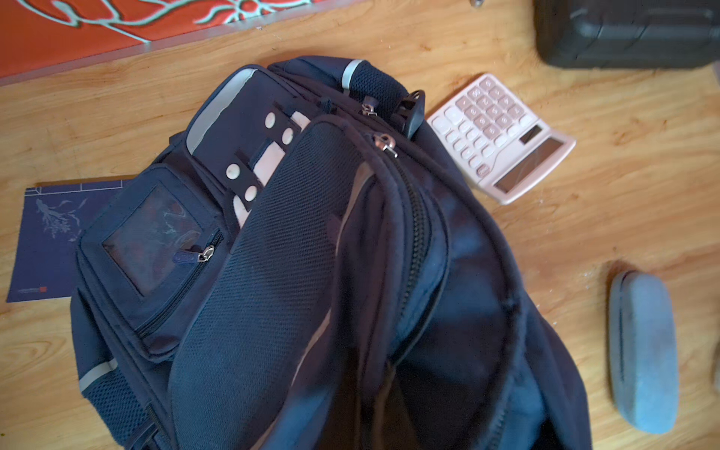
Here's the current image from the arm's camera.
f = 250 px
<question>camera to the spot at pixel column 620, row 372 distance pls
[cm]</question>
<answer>29.1</answer>
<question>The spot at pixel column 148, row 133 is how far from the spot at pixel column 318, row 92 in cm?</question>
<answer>25.4</answer>
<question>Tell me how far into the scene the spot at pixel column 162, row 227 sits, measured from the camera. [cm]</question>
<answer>27.0</answer>
